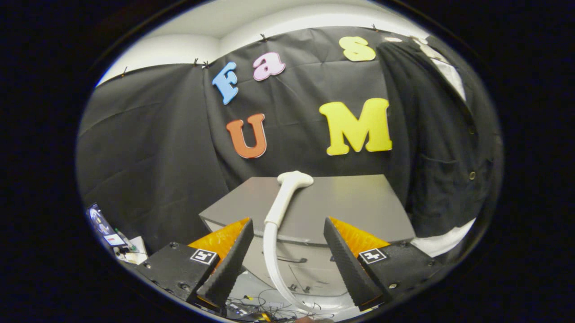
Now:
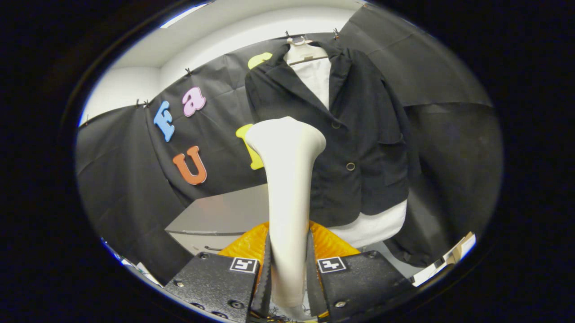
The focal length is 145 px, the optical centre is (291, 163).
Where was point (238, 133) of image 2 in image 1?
[322, 109]
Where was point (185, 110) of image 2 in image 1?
[256, 73]
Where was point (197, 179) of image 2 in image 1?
[252, 152]
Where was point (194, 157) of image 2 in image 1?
[255, 126]
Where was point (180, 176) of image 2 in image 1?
[231, 145]
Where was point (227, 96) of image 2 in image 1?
[313, 67]
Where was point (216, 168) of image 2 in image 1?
[280, 144]
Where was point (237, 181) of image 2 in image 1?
[302, 164]
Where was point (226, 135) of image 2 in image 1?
[304, 109]
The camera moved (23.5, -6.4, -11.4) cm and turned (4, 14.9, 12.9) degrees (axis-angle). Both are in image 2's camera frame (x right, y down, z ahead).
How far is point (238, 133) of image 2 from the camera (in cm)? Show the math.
Match in image 1: (322, 109)
Lens distortion: too large to triangulate
Depth ≈ 83.3 cm
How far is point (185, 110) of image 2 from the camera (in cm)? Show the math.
Match in image 1: (256, 73)
Lens distortion: too large to triangulate
Depth ≈ 74.7 cm
